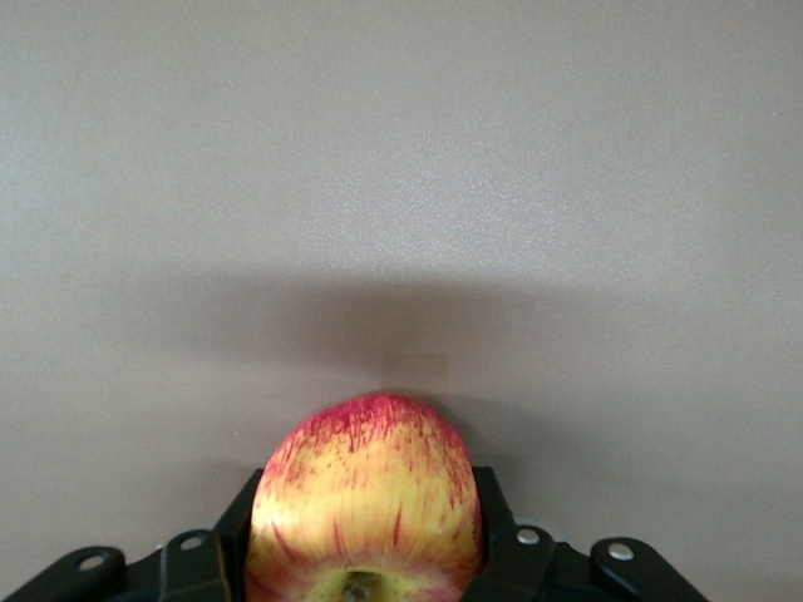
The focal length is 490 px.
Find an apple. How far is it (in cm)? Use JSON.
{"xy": [366, 513], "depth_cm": 10.8}
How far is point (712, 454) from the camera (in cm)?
16.5
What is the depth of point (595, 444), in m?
0.165
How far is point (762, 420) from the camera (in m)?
0.163
